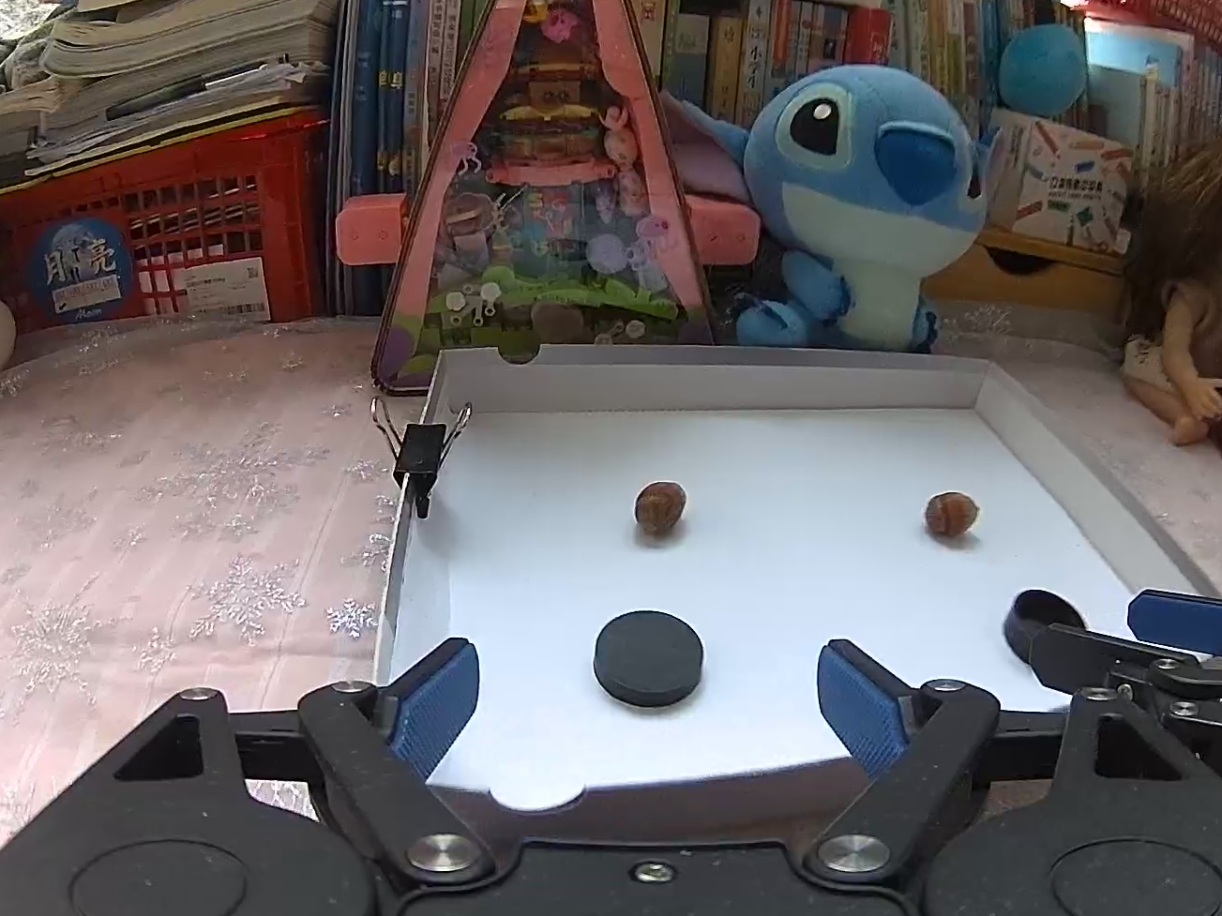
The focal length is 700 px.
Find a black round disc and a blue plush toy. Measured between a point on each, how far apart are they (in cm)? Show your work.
Black round disc: at (649, 653), depth ≈ 20.7 cm
Blue plush toy: at (863, 172), depth ≈ 31.9 cm
Gap across the image ≈ 23.4 cm
Depth gap = 31.9 - 20.7 = 11.2 cm
Distance = √(gap across the image² + depth gap²) = √(23.4² + 11.2²) = 25.9 cm
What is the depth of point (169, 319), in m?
0.371
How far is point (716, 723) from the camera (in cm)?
19.6
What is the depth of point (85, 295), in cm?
35.6
